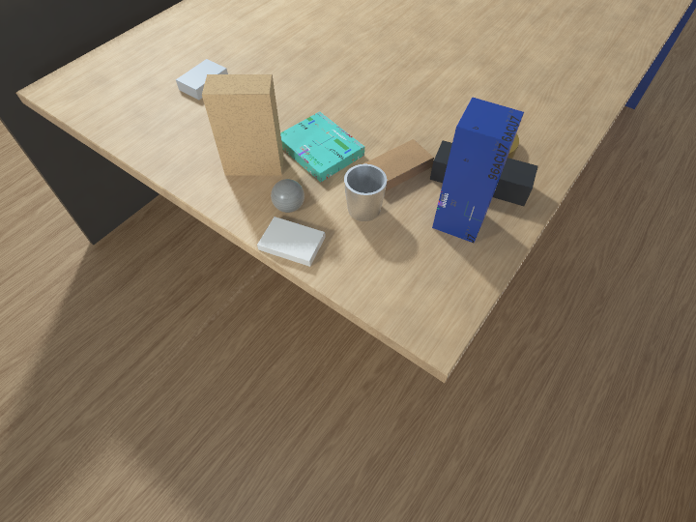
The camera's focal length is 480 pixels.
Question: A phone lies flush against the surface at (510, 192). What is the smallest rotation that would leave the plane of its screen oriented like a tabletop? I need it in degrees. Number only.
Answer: 90

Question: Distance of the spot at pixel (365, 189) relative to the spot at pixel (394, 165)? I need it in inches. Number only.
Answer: 3.0

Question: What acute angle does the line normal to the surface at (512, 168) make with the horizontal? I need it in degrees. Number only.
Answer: 90

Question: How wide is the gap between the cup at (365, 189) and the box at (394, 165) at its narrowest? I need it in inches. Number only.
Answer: 0.5

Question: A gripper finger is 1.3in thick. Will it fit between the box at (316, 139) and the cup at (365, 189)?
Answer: yes

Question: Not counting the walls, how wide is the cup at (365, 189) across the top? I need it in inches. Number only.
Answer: 2.4

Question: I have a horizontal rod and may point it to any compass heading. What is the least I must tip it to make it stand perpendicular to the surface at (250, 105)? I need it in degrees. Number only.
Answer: 0

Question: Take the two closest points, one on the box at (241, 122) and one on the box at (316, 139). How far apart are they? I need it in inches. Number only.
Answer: 0.3

